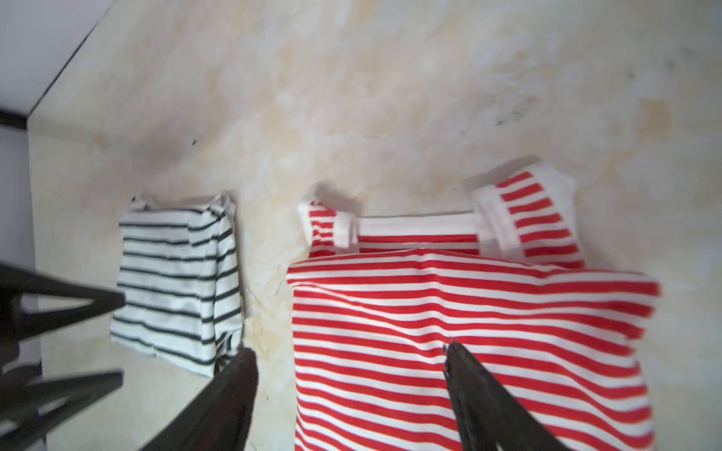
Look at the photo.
From where the picture was taken, the spot at (x=257, y=333) is about 25 cm away.
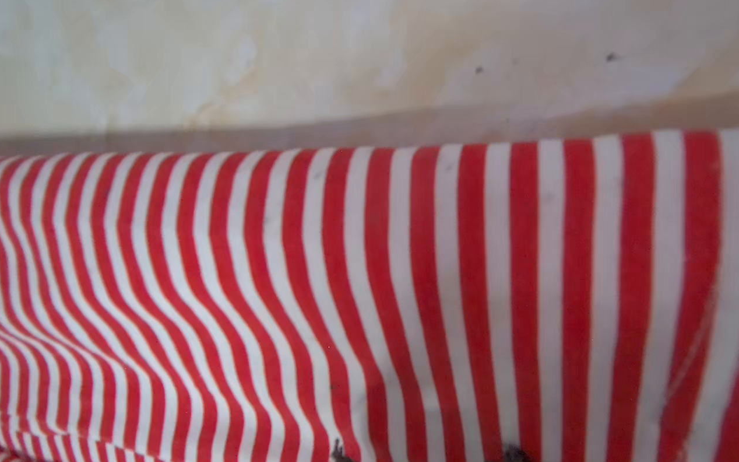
From where the picture was taken, the spot at (x=152, y=46) is about 11 cm away.
